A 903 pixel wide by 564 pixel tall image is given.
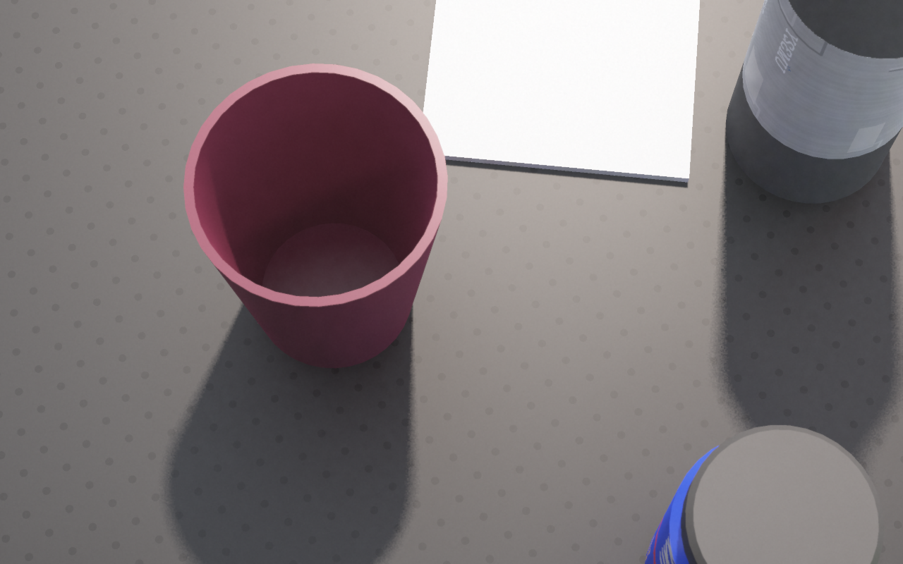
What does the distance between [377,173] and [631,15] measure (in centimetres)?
13.2

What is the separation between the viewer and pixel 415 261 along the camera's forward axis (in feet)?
1.795

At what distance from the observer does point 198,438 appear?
631 millimetres

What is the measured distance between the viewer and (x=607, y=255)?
655 millimetres

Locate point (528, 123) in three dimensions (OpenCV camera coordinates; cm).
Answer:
(2.8, -5.8, 66.9)

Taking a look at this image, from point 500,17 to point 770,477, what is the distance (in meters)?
0.233

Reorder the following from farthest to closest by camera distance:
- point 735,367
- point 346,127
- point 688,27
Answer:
point 688,27 → point 735,367 → point 346,127

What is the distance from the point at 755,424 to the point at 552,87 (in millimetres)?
145

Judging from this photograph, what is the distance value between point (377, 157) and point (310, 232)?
6.0 cm

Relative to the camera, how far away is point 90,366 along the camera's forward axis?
25.20 inches

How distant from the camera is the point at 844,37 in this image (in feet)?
1.801

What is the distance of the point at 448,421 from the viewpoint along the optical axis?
0.634 metres

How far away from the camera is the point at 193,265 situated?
65.3cm

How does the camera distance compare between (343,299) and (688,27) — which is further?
(688,27)

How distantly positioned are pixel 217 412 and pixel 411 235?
9.3 cm

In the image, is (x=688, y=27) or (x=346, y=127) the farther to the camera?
(x=688, y=27)

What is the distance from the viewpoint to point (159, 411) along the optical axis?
635 mm

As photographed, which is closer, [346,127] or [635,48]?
[346,127]

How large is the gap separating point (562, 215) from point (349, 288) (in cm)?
8.2

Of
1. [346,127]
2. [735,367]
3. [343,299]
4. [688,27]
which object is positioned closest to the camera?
[343,299]

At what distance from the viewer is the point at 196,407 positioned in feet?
2.084

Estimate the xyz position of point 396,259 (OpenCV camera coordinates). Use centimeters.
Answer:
(-2.0, -0.8, 65.0)

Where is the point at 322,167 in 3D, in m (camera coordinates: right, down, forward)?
(-0.044, -0.039, 0.620)
